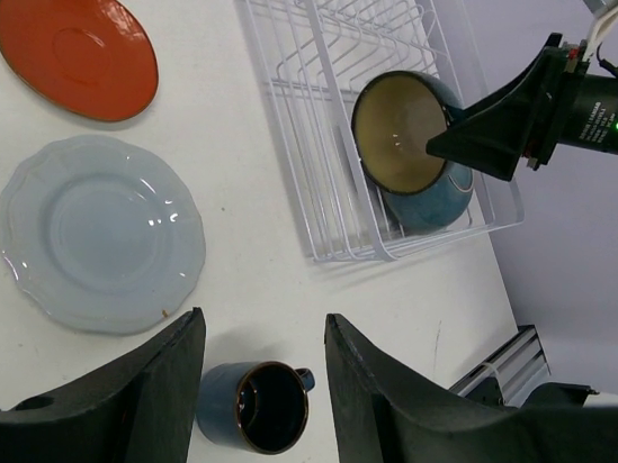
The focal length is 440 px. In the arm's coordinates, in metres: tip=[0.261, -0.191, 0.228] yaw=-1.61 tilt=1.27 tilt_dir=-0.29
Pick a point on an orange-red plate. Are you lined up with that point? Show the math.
Orange-red plate: at (78, 48)
Going straight down, the gripper lands at: (84, 362)
Gap right in the image ≈ -0.043 m
Gap up in the image ≈ 0.237 m
Image right, in the arm's axes = (cos(yaw), sin(yaw)) = (cos(-1.61), sin(-1.61)) = (-0.039, -0.999)
Image up, in the arm's axes = (-sin(yaw), cos(yaw)) = (0.999, -0.039)
Move = gap right × image right + gap up × image up = -0.043 × (-0.039, -0.999) + 0.237 × (0.999, -0.039) = (0.238, 0.034) m
Target = tip + move = (0.261, -0.191) + (0.238, 0.034) = (0.499, -0.157) m
Length of the move = √(0.238² + 0.034²) = 0.240 m
Lined up (within 0.02 m)? 0.240 ≥ 0.02, so no
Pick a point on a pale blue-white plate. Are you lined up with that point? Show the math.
Pale blue-white plate: at (100, 225)
Going straight down, the gripper lands at: (84, 362)
Gap right in the image ≈ -0.005 m (measured parallel to the ground, though from here the point appears right of the landing spot)
Gap up in the image ≈ 0.100 m
Image right, in the arm's axes = (cos(yaw), sin(yaw)) = (cos(-1.61), sin(-1.61)) = (-0.039, -0.999)
Image up, in the arm's axes = (-sin(yaw), cos(yaw)) = (0.999, -0.039)
Move = gap right × image right + gap up × image up = -0.005 × (-0.039, -0.999) + 0.100 × (0.999, -0.039) = (0.100, 0.001) m
Target = tip + move = (0.261, -0.191) + (0.100, 0.001) = (0.361, -0.190) m
Length of the move = √(0.100² + 0.001²) = 0.100 m
Lined up (within 0.02 m)? 0.100 ≥ 0.02, so no
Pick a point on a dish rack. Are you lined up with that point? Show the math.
Dish rack: at (323, 45)
Going straight down, the gripper lands at: (84, 362)
Gap right in the image ≈ 0.127 m
Gap up in the image ≈ 0.268 m
Image right, in the arm's axes = (cos(yaw), sin(yaw)) = (cos(-1.61), sin(-1.61)) = (-0.039, -0.999)
Image up, in the arm's axes = (-sin(yaw), cos(yaw)) = (0.999, -0.039)
Move = gap right × image right + gap up × image up = 0.127 × (-0.039, -0.999) + 0.268 × (0.999, -0.039) = (0.263, -0.137) m
Target = tip + move = (0.261, -0.191) + (0.263, -0.137) = (0.524, -0.328) m
Length of the move = √(0.263² + (-0.137)²) = 0.297 m
Lined up (within 0.02 m)? 0.297 ≥ 0.02, so no
